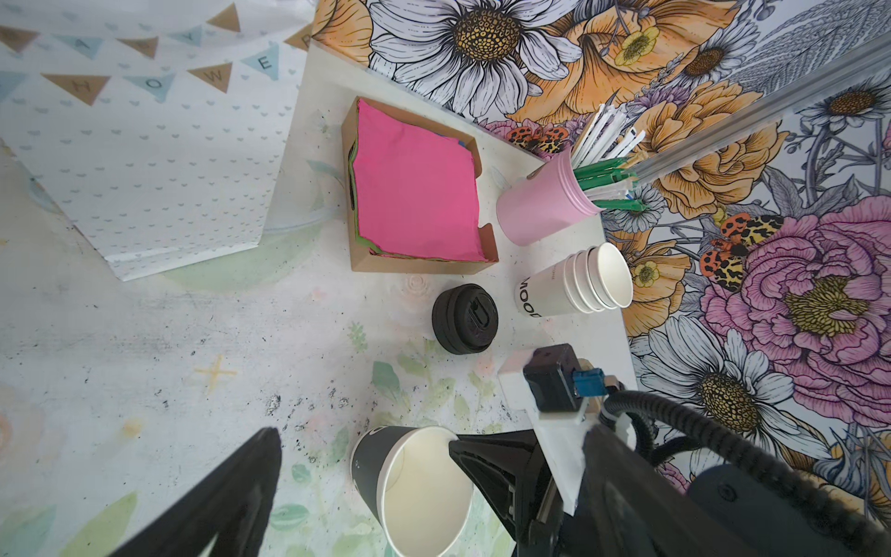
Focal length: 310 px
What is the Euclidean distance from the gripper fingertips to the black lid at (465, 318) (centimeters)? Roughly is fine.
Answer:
Something like 32 cm.
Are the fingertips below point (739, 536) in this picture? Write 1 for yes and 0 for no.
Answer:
0.
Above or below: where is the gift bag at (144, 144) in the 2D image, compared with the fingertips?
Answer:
The gift bag at (144, 144) appears above the fingertips in the 2D image.
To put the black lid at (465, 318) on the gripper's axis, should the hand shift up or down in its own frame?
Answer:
You'd move down.
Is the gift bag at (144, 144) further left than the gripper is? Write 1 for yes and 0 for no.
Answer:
1
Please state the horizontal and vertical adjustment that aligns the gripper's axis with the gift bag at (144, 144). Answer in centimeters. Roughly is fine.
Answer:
It's 14 cm left and 7 cm up in the gripper's frame.
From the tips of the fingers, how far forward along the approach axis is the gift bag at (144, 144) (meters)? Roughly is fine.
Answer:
I'd say 0.10 m.
